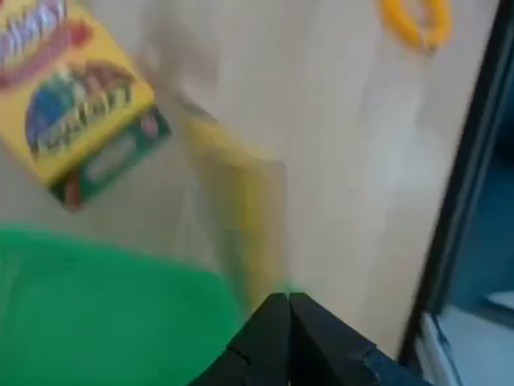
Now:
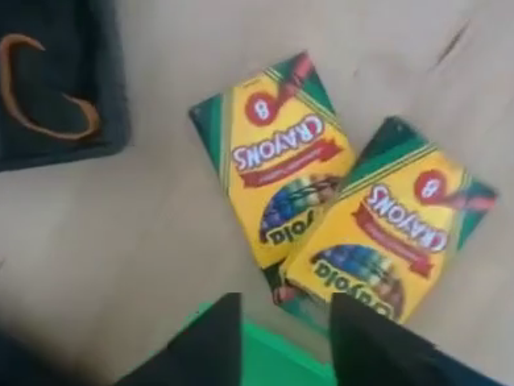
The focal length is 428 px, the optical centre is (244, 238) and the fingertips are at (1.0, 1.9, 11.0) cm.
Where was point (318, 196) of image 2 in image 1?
[83, 88]
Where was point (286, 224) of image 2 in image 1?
[56, 127]
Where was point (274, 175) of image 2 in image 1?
[25, 73]
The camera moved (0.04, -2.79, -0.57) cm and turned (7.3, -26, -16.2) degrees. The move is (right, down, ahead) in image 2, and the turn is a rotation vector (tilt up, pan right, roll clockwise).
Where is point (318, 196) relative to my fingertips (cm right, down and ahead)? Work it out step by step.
Match in image 1: (83, 88)
Lens distortion: small
Without the rotation = (83, 88) rotated by (-7.3, 26, 16.2) degrees = (321, 143)
Shift in y = 143 - 196 = -53 px
Pixels from centre = 143 - 238 = -95 px
Depth = (focal length * move down - pixels from centre * move ahead) / shift = (428 * (-2.79) - (-95) * (-0.57)) / (-53) = (-1194.12 - 54.15) / (-53) = -1248.27 / (-53) = 23.6 cm
Right of the camera = (x - centre x) * depth / focal length = (318 - 244) * 23.6 / 428 = 4.1 cm
Down from the camera = (y - centre y) * depth / focal length = (196 - 238) * 23.6 / 428 = -2.3 cm
Offset = (right, down, depth) - fingertips = (4.1, -2.3, 23.6) - (1.0, 1.9, 11.0) = (3.1, -4.2, 12.6) cm
Between the fingers? no
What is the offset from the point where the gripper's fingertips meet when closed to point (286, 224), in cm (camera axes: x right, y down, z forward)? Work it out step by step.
Match in image 1: (56, 127)
Lens distortion: small
Without the rotation = (56, 127) rotated by (-7.3, 26, 16.2) degrees = (288, 172)
Shift in y = 172 - 224 = -52 px
Pixels from centre = 172 - 238 = -66 px
Depth = (focal length * move down - pixels from centre * move ahead) / shift = (428 * (-2.79) - (-66) * (-0.57)) / (-52) = (-1194.12 - 37.62) / (-52) = -1231.74 / (-52) = 23.7 cm
Right of the camera = (x - centre x) * depth / focal length = (286 - 244) * 23.7 / 428 = 2.3 cm
Down from the camera = (y - centre y) * depth / focal length = (224 - 238) * 23.7 / 428 = -0.8 cm
Offset = (right, down, depth) - fingertips = (2.3, -0.8, 23.7) - (1.0, 1.9, 11.0) = (1.3, -2.7, 12.7) cm
Between the fingers? no
